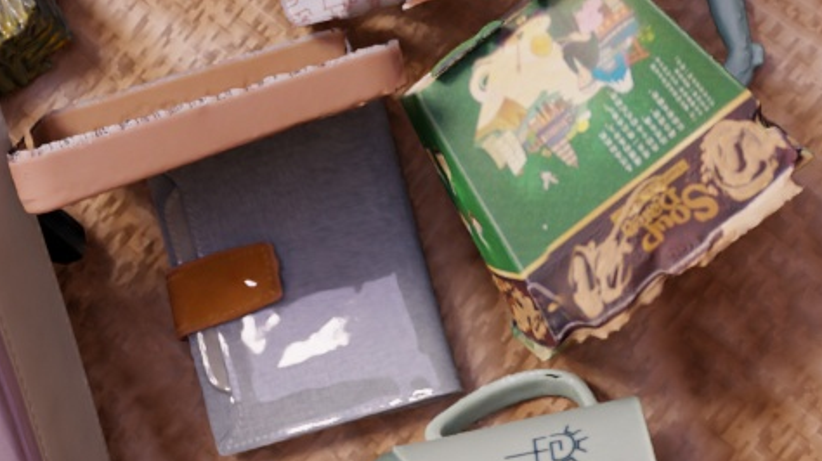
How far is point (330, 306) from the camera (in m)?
0.619
